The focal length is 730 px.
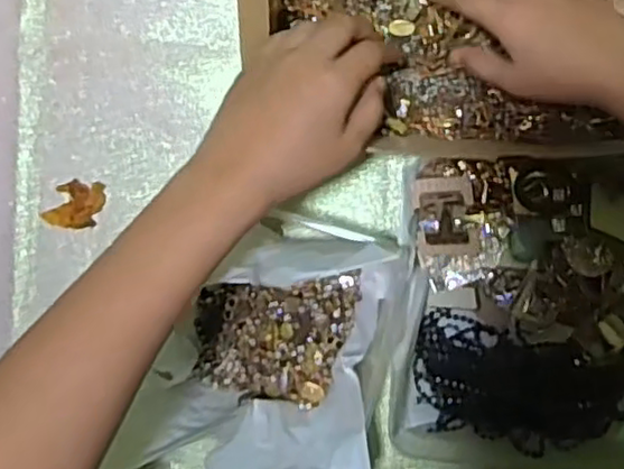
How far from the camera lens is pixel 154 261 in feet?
1.192

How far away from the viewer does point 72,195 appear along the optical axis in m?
0.548

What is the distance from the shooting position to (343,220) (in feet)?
1.742

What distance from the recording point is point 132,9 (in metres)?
0.537

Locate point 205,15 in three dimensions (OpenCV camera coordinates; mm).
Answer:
(-76, -160, 533)

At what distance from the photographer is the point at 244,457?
1.576ft

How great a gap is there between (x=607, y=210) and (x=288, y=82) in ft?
0.713

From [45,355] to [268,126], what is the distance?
14.4cm

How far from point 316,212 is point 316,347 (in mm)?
93

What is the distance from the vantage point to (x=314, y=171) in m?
0.391

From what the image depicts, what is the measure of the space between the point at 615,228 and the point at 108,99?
36.4 cm

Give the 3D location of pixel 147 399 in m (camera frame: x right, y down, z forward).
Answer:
(-0.100, 0.101, 0.506)

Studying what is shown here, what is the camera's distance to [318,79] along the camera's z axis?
1.253ft

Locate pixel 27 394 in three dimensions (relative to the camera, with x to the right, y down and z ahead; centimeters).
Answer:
(-11.5, 6.4, 34.0)

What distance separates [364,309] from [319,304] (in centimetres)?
3.1

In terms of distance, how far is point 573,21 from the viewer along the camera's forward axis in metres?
0.387

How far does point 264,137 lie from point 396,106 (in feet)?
0.465

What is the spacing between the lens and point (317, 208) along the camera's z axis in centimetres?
53.3
